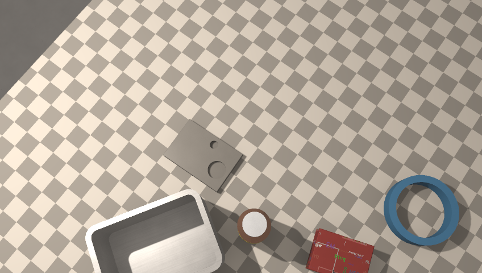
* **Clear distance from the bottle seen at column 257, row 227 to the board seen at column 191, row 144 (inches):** 2
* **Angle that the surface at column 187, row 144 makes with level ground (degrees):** 0
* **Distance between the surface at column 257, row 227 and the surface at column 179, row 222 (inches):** 5
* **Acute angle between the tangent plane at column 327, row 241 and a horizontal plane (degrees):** 0
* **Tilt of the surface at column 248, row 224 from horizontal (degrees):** 0
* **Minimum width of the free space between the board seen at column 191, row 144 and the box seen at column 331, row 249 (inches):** 6
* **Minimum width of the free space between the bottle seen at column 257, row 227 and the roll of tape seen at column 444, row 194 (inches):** 7
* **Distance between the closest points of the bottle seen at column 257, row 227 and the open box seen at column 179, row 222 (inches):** 1
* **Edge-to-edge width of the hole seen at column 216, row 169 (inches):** 1
